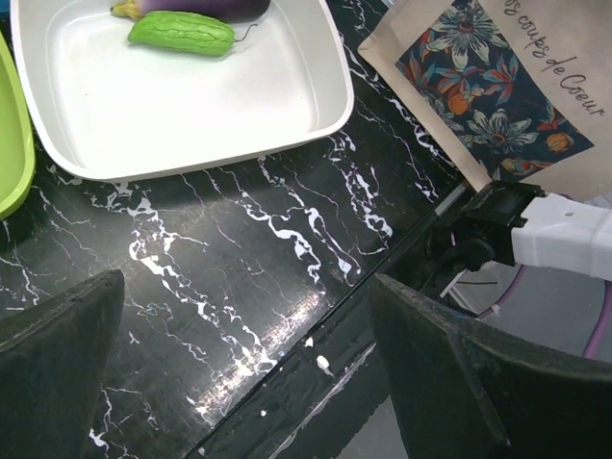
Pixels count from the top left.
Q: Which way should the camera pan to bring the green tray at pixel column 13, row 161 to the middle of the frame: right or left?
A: Left.
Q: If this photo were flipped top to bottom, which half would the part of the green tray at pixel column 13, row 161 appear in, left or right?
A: Left.
